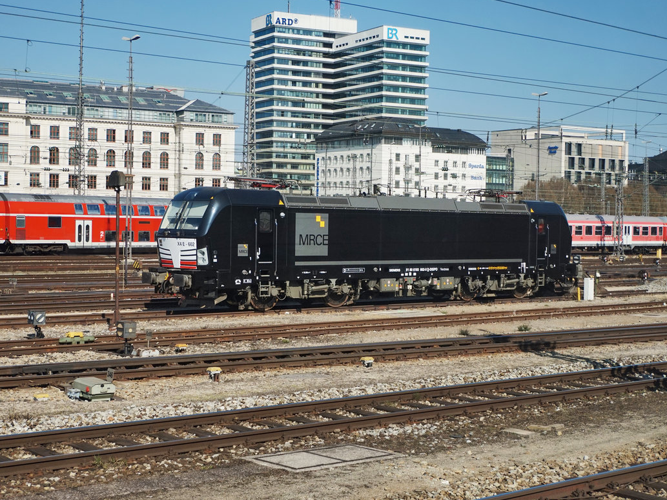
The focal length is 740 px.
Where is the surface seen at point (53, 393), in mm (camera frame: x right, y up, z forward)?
(-5088, -2609, 13538)

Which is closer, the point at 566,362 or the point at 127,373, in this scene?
the point at 127,373

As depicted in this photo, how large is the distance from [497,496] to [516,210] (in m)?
23.1

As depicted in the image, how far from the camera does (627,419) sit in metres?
12.5

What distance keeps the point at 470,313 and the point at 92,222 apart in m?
28.1

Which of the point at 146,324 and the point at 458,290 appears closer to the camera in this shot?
the point at 146,324

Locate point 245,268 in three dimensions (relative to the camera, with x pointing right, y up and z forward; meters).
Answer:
(-2.76, -0.59, 23.40)

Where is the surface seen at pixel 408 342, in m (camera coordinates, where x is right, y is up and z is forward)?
(1.91, -2.37, 18.95)

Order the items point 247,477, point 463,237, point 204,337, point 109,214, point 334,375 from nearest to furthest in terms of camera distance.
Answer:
1. point 247,477
2. point 334,375
3. point 204,337
4. point 463,237
5. point 109,214

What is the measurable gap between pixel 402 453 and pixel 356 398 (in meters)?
2.56

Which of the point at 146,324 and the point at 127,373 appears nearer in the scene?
the point at 127,373

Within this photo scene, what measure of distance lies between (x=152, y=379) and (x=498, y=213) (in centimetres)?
1815

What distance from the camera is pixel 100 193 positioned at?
3121 inches

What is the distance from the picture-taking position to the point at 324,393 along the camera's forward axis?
13.9 m

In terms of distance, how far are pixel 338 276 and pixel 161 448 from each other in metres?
16.1

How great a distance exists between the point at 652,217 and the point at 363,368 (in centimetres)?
5896

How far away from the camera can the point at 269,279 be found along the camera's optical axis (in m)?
24.1

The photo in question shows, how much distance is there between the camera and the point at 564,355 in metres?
19.0

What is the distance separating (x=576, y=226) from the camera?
6178 centimetres

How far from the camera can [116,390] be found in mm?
13714

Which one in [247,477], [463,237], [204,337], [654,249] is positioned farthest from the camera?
[654,249]

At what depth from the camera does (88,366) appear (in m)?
14.8

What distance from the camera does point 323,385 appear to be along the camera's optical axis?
14.8m
